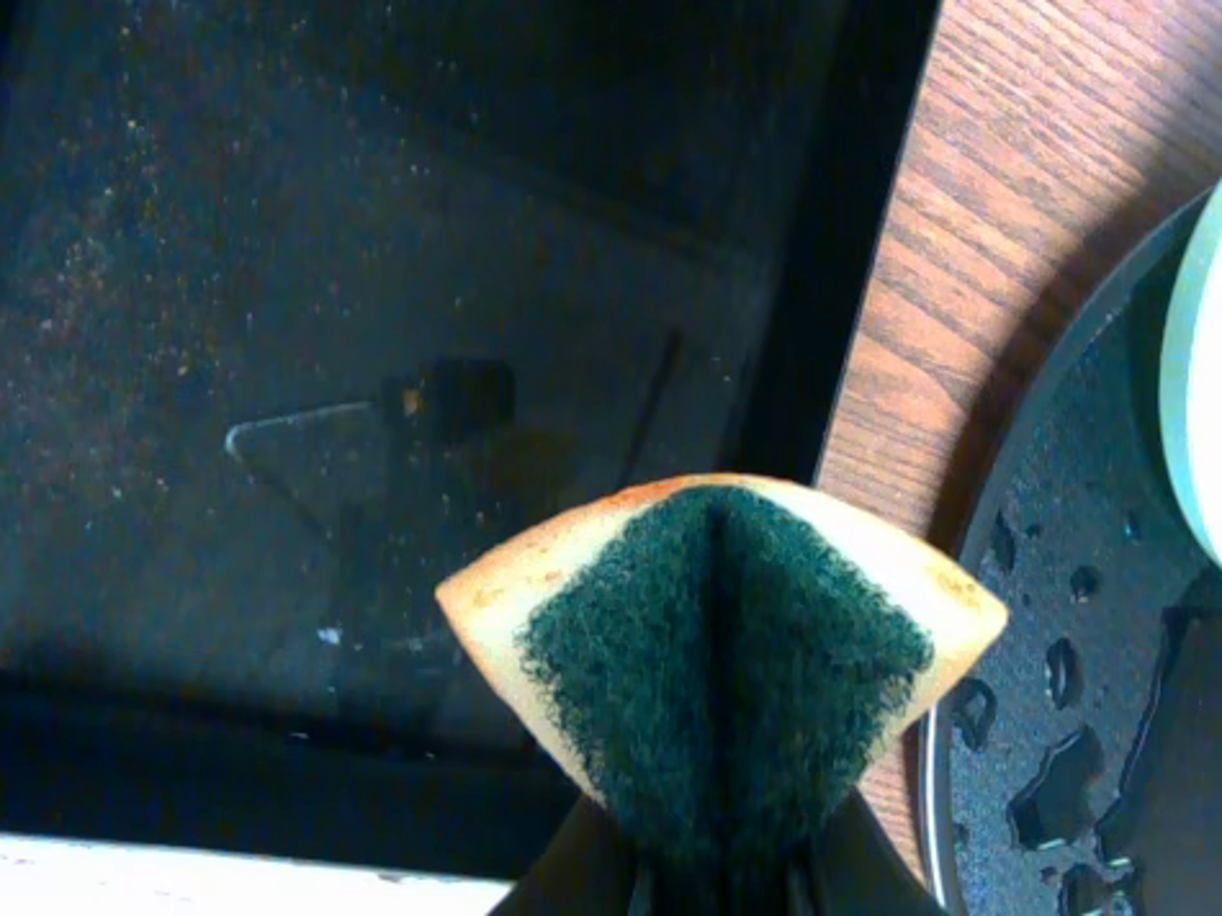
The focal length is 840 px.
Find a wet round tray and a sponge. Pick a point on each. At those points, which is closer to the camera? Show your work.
Wet round tray: at (1192, 762), depth ≈ 27.3 cm
Sponge: at (719, 631), depth ≈ 7.4 cm
Comparison: 7.4 < 27.3
Closer to the camera: sponge
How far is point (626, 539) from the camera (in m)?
0.076
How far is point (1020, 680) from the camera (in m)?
0.249
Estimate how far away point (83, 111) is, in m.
0.173
